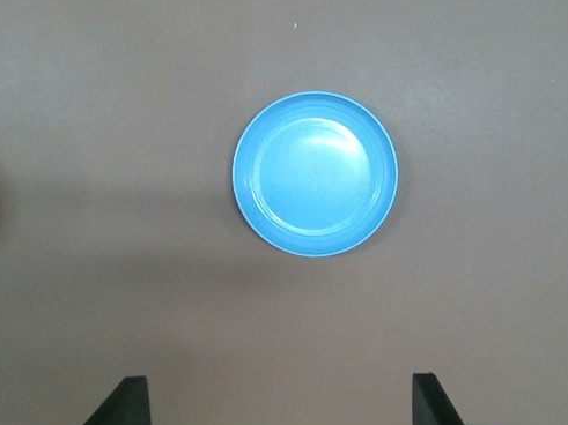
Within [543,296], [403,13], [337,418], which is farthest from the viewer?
[337,418]

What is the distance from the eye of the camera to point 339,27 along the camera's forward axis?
52.7 cm

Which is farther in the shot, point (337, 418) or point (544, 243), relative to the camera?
point (337, 418)

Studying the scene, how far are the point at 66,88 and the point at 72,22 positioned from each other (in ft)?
0.255

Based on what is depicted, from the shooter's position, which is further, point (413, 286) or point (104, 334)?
point (104, 334)

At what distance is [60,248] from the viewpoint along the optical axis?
597 mm

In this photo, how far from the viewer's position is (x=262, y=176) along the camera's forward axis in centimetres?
55.4

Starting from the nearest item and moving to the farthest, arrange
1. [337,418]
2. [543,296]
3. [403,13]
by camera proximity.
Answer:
[403,13] < [543,296] < [337,418]

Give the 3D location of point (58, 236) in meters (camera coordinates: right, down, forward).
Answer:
(-0.292, 0.031, 0.595)

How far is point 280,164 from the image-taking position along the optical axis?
0.551 meters

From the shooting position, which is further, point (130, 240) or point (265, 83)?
point (130, 240)

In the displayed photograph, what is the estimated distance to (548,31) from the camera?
508mm

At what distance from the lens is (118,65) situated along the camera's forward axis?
555 millimetres

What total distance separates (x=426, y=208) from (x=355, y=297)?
145 millimetres

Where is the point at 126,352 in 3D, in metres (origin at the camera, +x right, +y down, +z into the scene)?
(-0.211, 0.190, 0.611)

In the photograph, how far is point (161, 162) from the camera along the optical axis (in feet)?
1.865

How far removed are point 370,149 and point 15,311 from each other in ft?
1.689

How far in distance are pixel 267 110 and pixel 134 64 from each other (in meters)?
0.173

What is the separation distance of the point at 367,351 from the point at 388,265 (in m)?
0.121

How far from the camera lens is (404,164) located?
54.4cm

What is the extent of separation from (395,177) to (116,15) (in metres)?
0.385

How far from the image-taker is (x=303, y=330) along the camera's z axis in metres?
0.586

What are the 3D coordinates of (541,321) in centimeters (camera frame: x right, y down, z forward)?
(33.6, 14.2, 55.8)
